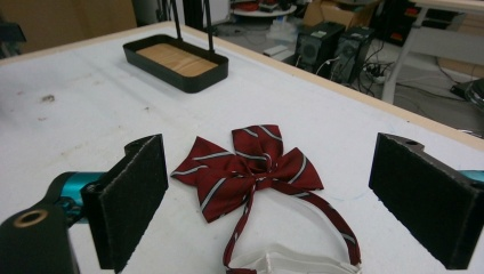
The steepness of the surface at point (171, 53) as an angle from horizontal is 3 deg.
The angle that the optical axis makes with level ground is 41 deg.
